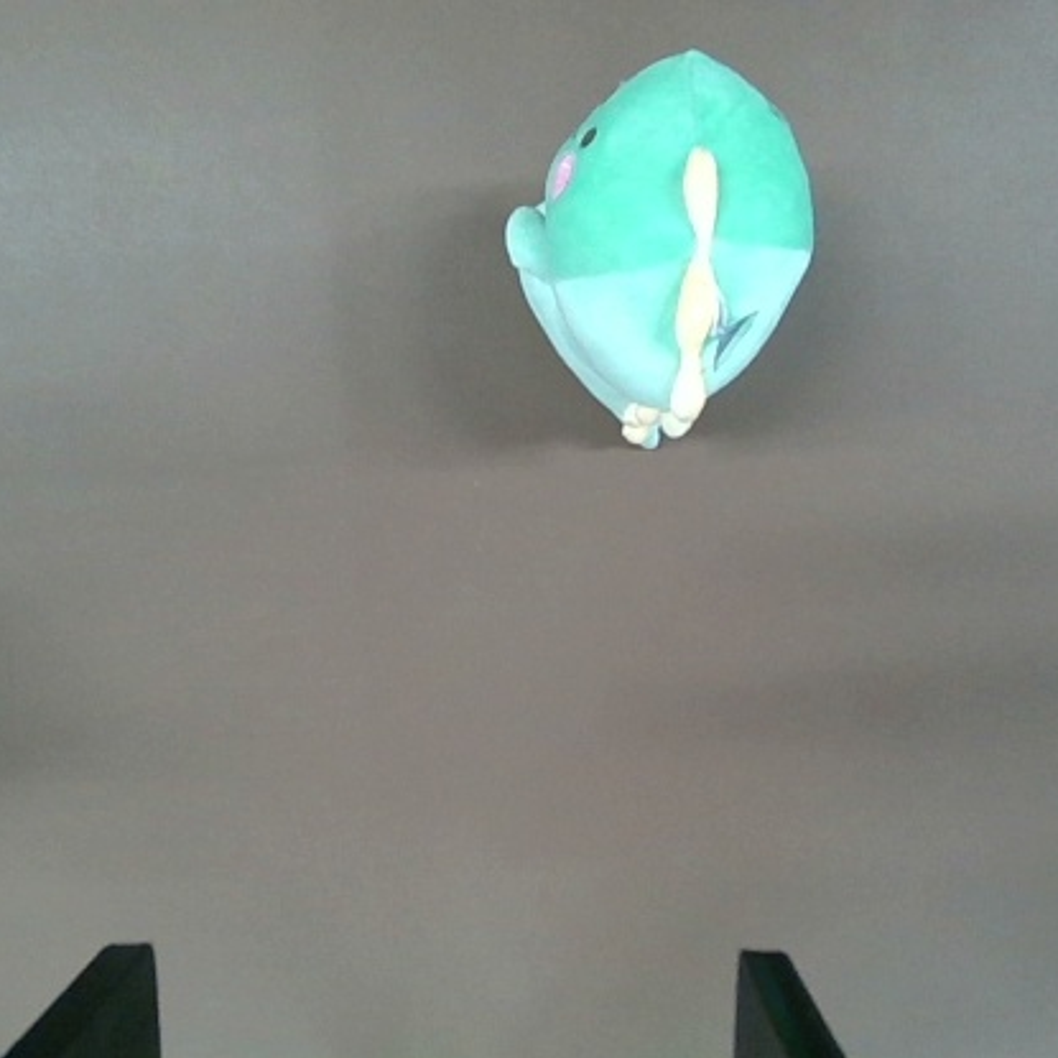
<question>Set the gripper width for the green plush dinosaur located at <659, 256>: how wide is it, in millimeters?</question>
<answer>My estimate is 105 millimeters.</answer>
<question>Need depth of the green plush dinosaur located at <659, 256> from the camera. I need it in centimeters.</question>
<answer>35.2 centimeters from the camera.</answer>
